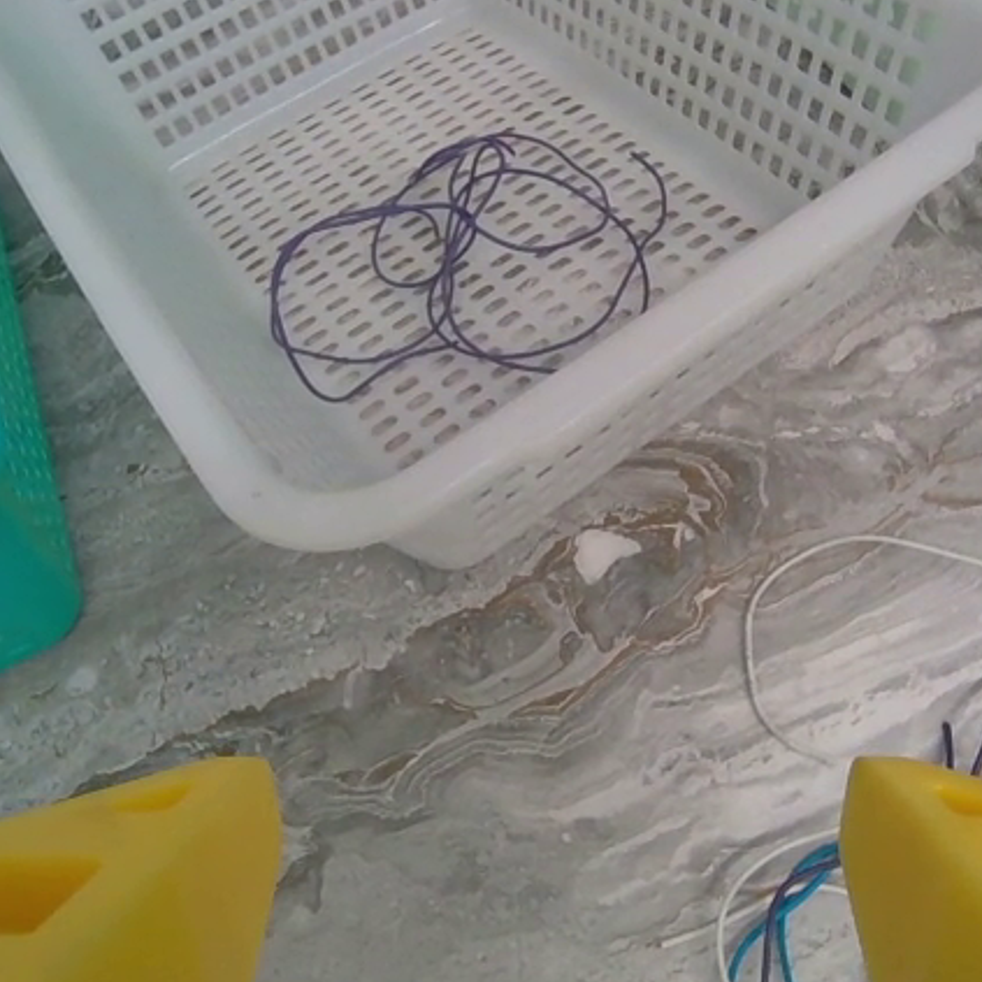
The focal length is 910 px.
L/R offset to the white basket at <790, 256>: 55 millimetres to the right
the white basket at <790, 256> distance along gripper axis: 148 millimetres
